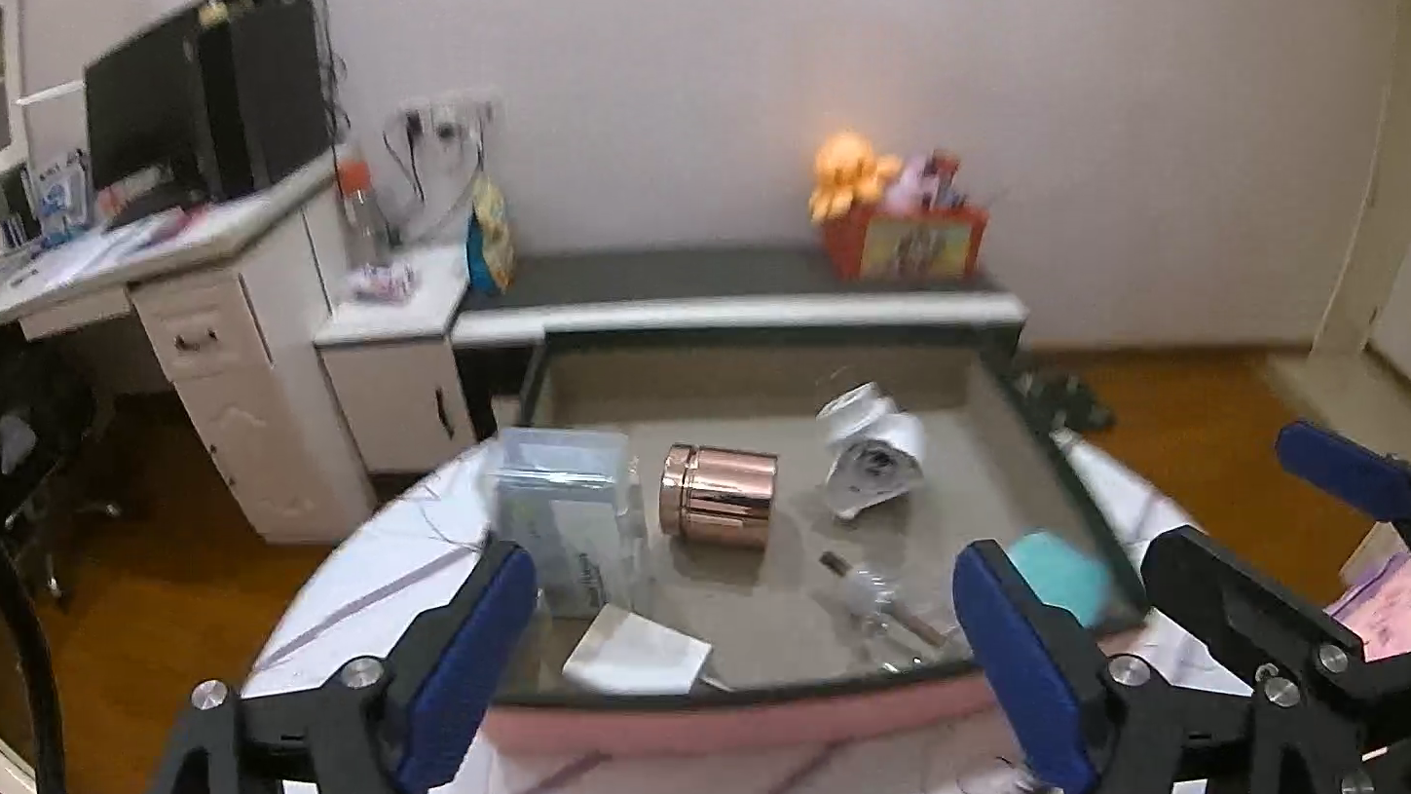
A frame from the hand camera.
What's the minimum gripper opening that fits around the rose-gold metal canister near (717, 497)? 5.0 centimetres.
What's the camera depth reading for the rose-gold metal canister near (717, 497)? 26.1 centimetres.
